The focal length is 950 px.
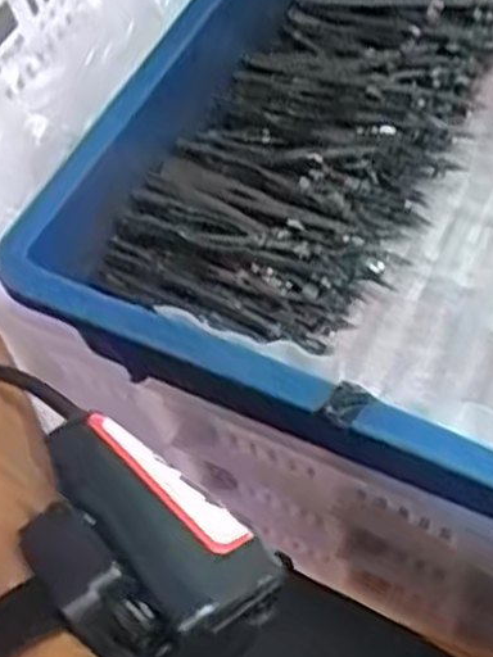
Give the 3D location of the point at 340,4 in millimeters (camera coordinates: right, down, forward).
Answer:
(52, -168, 525)

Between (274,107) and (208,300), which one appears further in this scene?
(274,107)

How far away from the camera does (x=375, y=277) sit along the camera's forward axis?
0.445 metres

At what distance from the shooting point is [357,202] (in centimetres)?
43.5

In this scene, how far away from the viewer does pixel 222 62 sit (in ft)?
1.676

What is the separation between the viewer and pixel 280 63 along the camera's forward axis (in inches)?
19.94

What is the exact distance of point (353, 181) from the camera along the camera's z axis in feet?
1.447

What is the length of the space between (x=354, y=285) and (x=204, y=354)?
0.105 m

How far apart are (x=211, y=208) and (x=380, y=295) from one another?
0.284ft

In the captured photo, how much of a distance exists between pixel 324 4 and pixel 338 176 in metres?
0.129

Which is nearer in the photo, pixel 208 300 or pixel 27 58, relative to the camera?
pixel 208 300

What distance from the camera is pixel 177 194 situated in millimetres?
458

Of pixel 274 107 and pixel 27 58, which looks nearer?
pixel 274 107

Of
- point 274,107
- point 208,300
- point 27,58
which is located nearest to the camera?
point 208,300

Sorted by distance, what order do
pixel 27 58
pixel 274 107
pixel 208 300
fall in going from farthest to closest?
pixel 27 58 → pixel 274 107 → pixel 208 300

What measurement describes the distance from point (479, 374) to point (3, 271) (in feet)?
0.688

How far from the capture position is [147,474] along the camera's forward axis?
23.9 centimetres

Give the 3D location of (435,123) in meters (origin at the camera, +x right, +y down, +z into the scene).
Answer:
(0.093, -0.099, 0.471)

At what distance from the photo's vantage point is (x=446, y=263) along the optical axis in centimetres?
46.3

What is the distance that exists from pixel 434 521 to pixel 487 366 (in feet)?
0.316

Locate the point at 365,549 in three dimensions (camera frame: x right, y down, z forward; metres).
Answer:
(0.072, 0.134, 0.562)

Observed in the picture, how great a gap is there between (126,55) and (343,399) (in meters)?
0.392

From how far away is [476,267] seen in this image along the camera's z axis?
460mm
